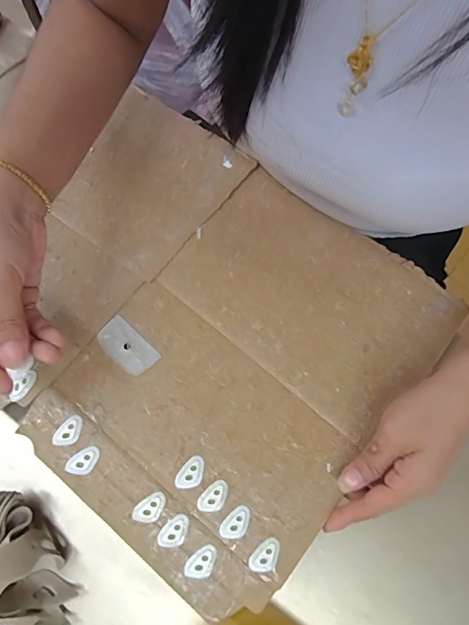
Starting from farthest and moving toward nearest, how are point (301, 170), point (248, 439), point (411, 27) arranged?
point (248, 439), point (301, 170), point (411, 27)

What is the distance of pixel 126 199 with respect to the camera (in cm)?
39.5

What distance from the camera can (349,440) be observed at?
331 mm

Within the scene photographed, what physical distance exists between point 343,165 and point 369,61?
6.1 cm

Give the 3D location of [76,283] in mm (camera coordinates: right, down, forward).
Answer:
(-136, -25, 364)

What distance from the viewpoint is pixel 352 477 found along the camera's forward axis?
1.008ft

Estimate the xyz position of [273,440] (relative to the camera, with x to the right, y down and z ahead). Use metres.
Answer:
(0.030, 0.099, 0.327)

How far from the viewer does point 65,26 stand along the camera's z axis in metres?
0.327

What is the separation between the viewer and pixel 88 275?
36.7cm

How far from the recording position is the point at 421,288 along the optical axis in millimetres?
379

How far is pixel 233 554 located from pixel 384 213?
10.20 inches

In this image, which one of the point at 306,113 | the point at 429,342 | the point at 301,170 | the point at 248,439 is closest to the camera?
the point at 306,113

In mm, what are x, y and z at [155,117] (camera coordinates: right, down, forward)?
(-82, -202, 437)

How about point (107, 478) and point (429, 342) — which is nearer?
point (107, 478)

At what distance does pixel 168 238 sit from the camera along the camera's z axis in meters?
0.379

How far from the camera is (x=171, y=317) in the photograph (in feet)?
1.168

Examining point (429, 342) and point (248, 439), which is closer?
point (248, 439)

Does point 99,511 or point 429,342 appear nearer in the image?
point 99,511

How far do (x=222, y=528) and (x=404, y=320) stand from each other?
0.744 feet

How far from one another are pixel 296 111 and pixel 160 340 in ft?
0.652

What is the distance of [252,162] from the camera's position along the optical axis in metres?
0.412

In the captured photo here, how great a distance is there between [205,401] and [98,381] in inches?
3.41

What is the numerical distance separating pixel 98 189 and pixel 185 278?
0.420 feet
